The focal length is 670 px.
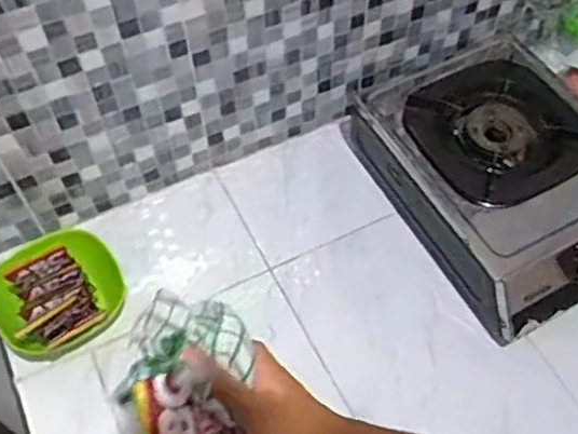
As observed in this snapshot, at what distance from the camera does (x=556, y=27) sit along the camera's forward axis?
101.7cm

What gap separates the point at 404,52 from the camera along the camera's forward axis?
0.963 m

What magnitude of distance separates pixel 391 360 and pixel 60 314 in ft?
1.282

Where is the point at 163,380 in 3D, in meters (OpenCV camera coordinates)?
(-0.069, 0.089, 0.368)

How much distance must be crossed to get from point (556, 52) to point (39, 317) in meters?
0.856

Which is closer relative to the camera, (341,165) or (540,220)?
(540,220)

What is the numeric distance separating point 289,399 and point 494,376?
1.503ft

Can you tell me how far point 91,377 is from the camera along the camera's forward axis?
2.634 ft

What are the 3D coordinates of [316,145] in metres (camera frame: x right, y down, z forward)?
(0.041, -0.107, 0.990)

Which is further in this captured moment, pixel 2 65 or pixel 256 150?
pixel 256 150

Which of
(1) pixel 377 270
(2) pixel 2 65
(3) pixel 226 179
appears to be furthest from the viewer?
(3) pixel 226 179

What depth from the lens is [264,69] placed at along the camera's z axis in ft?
2.875

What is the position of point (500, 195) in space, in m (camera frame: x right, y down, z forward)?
(0.257, -0.026, 0.798)

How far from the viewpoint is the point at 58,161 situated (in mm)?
840

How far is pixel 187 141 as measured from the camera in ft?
2.988

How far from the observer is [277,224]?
96.3 cm

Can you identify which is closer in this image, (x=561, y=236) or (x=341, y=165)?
(x=561, y=236)

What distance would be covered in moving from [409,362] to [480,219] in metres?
0.193

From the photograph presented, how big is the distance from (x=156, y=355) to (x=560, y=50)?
2.972ft

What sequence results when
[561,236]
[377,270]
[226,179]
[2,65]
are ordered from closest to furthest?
[2,65]
[561,236]
[377,270]
[226,179]

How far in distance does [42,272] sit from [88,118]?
0.625 ft

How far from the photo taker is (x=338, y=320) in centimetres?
82.2

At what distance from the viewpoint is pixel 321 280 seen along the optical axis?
84.7 centimetres
